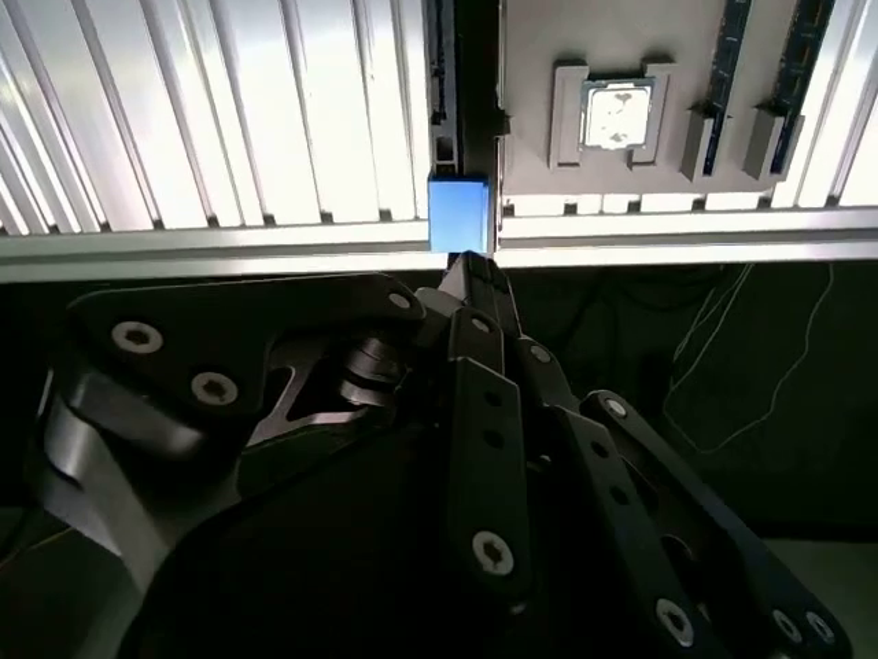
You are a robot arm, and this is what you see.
Would a ruler show the processor chip as wider than 0.7 inches? Reply YES or NO.
YES

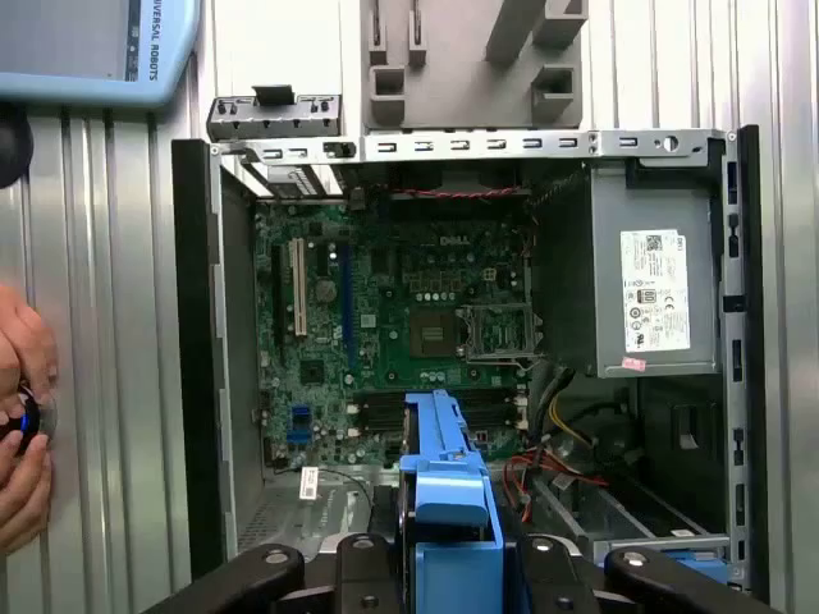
Would a ruler show the white sticker seen at x=653, y=255 as wider than 1 inch? Reply YES or NO.
YES

